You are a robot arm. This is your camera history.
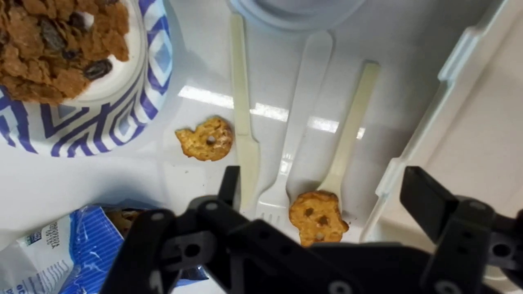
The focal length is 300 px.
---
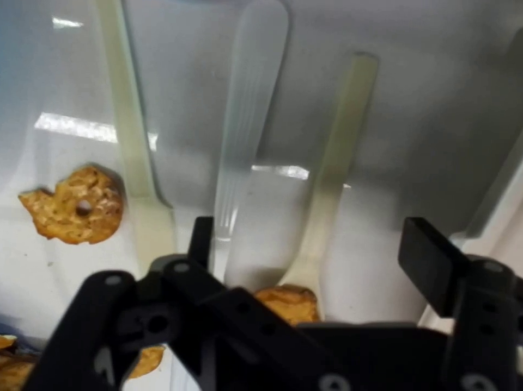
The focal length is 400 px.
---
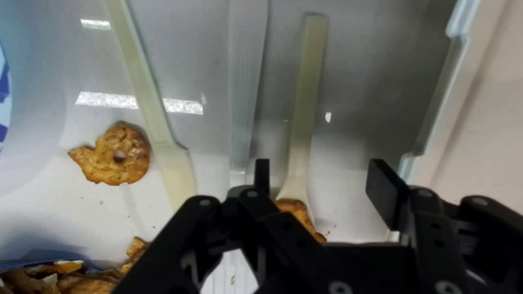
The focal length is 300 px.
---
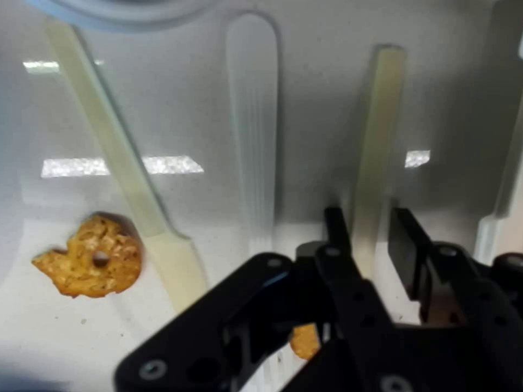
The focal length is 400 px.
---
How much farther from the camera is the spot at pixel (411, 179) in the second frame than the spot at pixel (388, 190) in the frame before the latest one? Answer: 3.0 centimeters.
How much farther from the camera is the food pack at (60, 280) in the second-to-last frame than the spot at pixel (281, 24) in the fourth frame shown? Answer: 4.9 centimeters.
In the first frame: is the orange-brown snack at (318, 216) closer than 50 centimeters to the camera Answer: Yes.
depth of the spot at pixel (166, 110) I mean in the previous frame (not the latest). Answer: 15.5 centimeters.
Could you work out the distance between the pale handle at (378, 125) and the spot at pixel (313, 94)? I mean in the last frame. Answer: 2.8 centimeters.
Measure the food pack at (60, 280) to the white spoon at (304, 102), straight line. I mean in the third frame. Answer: 18.1 centimeters.
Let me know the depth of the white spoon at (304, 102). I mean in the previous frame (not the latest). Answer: 15.9 centimeters.
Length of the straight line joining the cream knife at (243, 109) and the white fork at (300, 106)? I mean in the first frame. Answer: 4.0 centimeters.
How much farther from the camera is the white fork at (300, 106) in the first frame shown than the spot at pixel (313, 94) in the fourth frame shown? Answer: 6.7 centimeters.
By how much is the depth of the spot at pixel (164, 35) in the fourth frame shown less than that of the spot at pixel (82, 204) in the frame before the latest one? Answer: 4.3 centimeters.
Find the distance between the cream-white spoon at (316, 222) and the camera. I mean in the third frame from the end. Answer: 17.6 centimeters.
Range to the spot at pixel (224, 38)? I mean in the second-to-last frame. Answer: 14.1 centimeters.
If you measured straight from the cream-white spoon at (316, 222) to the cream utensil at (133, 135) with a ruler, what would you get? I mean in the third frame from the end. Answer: 8.5 centimeters.
